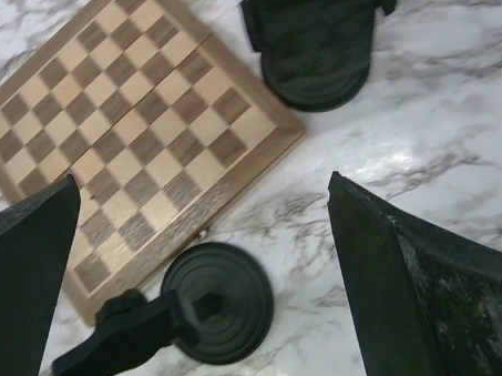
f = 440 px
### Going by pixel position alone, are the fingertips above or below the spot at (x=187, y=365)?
Above.

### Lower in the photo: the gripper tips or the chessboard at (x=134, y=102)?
The gripper tips.

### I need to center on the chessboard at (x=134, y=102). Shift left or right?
left

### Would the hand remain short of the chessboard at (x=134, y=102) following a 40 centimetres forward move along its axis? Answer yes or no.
No.

